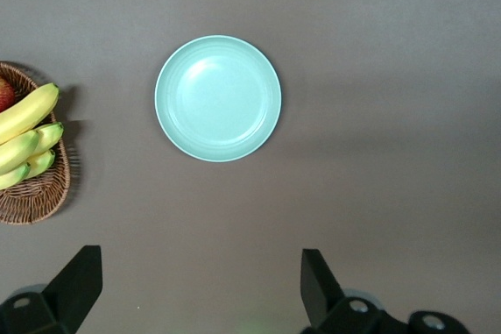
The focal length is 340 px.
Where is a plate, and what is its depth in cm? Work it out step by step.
Pixel: (217, 91)
Endpoints: (218, 35), (218, 161)
Span in pixels = 161 - 35 = 126 px
Real span: about 20.0 cm
Depth = focal length * real span / span in pixels = 340 * 20.0 / 126 = 54.0 cm
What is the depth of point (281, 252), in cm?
62.2
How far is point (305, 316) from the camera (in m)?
0.653
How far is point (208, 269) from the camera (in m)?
0.633
